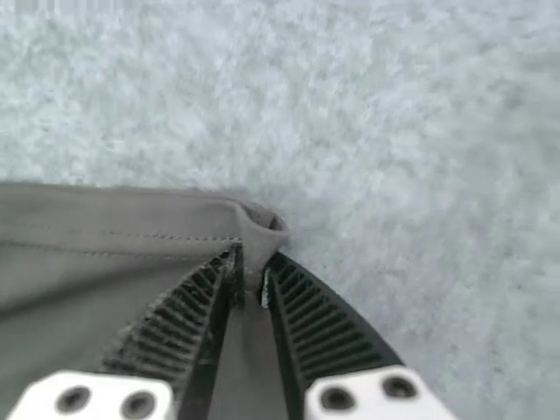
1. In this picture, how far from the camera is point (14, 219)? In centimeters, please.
12.3cm
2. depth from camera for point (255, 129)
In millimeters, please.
129mm
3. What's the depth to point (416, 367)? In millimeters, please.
142mm
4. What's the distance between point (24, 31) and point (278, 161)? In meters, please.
0.087m
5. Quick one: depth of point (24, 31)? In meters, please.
0.121m
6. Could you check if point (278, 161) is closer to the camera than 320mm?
yep
